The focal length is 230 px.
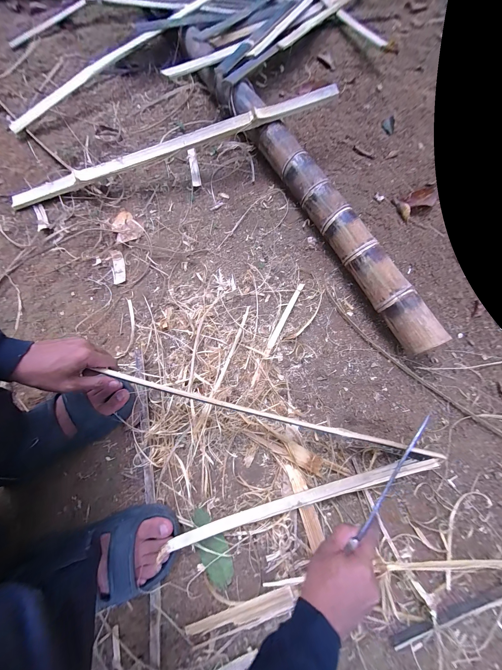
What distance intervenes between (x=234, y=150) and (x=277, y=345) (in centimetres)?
60.1

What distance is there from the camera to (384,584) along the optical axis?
1.197 ft

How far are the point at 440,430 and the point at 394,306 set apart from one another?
263mm

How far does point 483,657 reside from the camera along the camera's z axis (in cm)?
33.8

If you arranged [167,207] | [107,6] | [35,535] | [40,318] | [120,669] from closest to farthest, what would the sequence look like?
1. [120,669]
2. [35,535]
3. [40,318]
4. [167,207]
5. [107,6]

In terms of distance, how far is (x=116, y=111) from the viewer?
0.736 meters

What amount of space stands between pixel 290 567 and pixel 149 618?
0.237 metres

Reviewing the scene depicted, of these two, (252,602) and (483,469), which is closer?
(252,602)

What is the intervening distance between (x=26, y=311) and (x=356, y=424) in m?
0.778

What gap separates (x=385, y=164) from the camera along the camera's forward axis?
67.4cm

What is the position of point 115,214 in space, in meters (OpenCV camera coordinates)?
(-0.375, -0.333, 0.638)

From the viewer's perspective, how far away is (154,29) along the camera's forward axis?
0.729 metres

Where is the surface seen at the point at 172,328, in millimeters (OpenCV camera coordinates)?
(-179, -15, 518)

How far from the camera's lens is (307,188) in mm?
541

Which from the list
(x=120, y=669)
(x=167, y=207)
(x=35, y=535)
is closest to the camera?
(x=120, y=669)

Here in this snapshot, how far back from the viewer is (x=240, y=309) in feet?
1.738

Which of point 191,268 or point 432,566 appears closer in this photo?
point 432,566

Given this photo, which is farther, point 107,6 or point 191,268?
point 107,6

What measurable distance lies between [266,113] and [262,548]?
0.946 m

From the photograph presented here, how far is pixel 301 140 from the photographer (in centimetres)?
68.5

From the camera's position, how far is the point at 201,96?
759 mm

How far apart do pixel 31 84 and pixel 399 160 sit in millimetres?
1216

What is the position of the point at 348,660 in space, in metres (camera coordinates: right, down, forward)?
(0.152, 0.511, 0.348)
